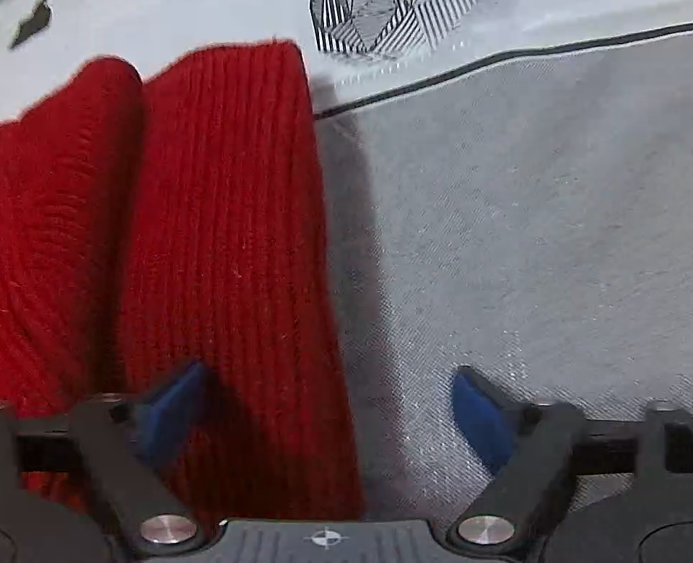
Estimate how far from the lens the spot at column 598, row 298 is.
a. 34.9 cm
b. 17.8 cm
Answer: b.
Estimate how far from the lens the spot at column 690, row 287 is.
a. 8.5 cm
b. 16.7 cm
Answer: b.
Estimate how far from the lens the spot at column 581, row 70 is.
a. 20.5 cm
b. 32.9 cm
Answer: a.
